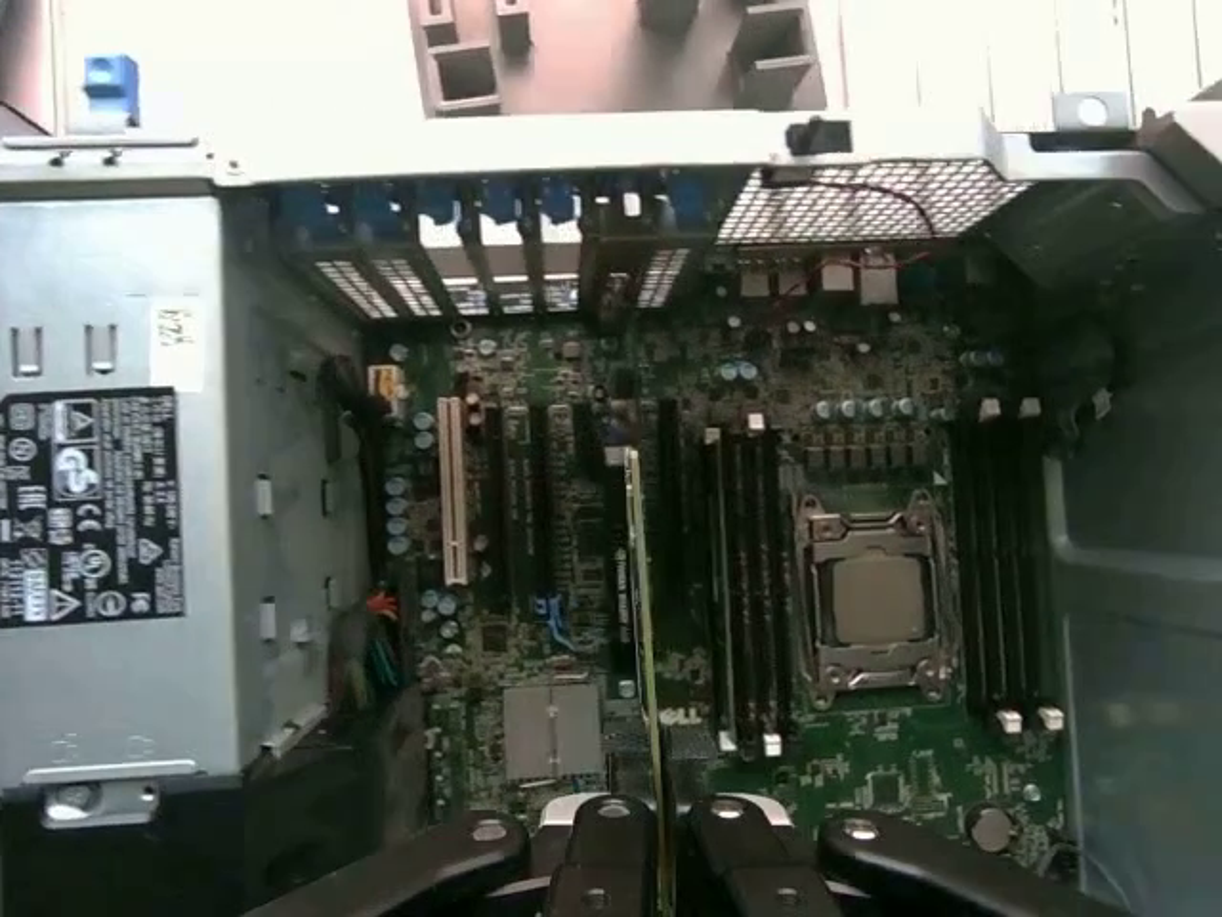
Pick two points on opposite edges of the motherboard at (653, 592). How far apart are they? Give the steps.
Real size ~ 30.6 cm
Edge pixels: (406, 614), (1039, 560)
Apparent size = sqrt((1039 - 406)**2 + (614 - 560)**2) = 635 px
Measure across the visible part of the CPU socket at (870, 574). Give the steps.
Real size ~ 8.2 cm
Edge pixels: (867, 514), (878, 686)
Apparent size = sqrt((878 - 867)**2 + (686 - 514)**2) = 172 px
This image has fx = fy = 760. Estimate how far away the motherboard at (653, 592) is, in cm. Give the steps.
Distance from the camera = focal length * real size / apparent size = 760 * 30.6 / 635 = 36.6 cm
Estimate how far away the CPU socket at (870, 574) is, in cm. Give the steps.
Distance from the camera = focal length * real size / apparent size = 760 * 8.2 / 172 = 36.2 cm
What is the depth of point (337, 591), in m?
0.304
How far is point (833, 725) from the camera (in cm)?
36.3
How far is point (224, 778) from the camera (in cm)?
20.7
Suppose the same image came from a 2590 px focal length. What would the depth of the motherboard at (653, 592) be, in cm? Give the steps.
Distance from the camera = focal length * real size / apparent size = 2590 * 30.6 / 635 = 124.8 cm
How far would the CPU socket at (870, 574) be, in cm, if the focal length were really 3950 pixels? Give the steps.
Distance from the camera = focal length * real size / apparent size = 3950 * 8.2 / 172 = 188.3 cm
